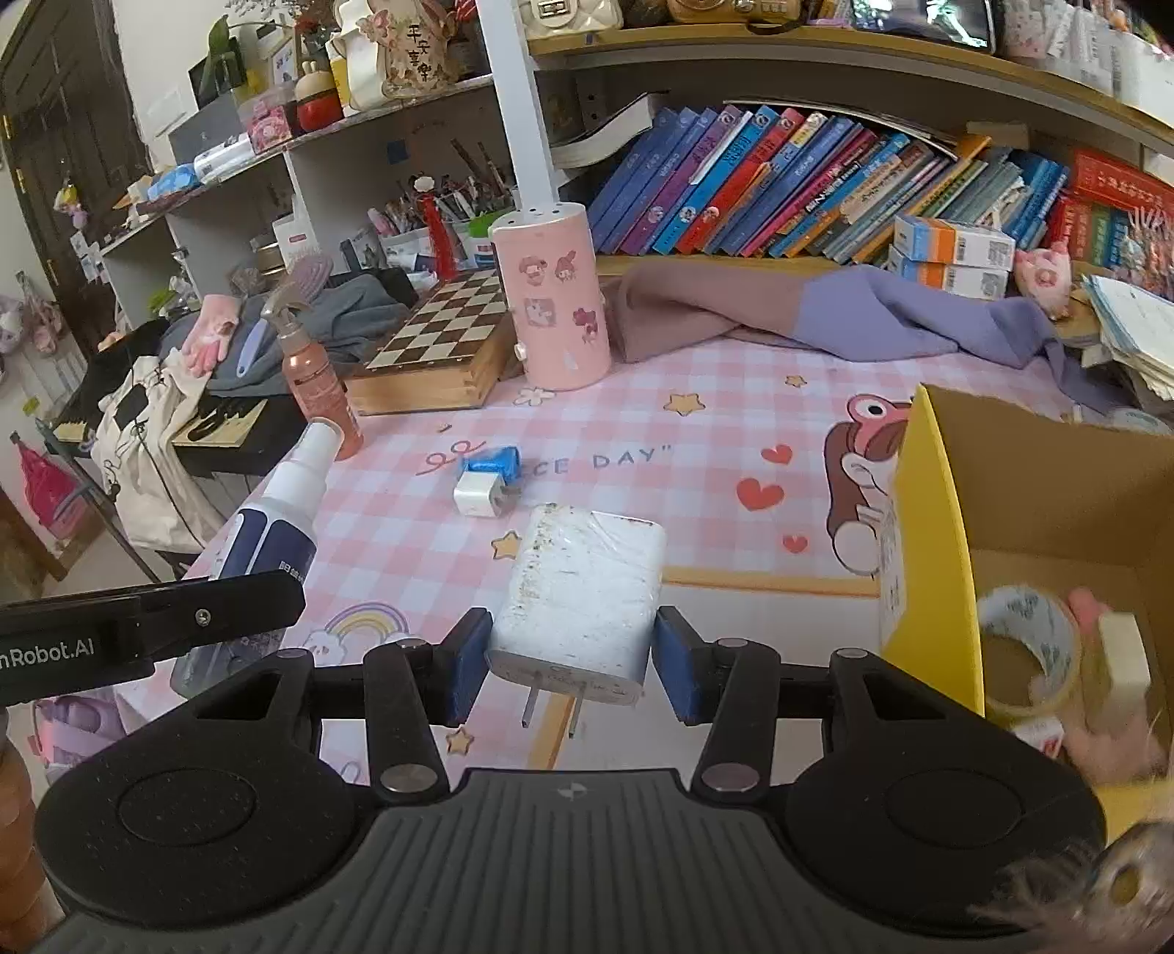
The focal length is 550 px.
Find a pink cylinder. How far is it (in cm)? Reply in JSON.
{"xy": [544, 246], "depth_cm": 42.4}
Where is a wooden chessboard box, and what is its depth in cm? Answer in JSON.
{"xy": [450, 352], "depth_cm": 51.4}
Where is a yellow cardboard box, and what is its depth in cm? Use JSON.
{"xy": [1000, 492], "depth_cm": 26.1}
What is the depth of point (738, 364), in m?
0.51
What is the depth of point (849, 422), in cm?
41.8
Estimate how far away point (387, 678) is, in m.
0.08
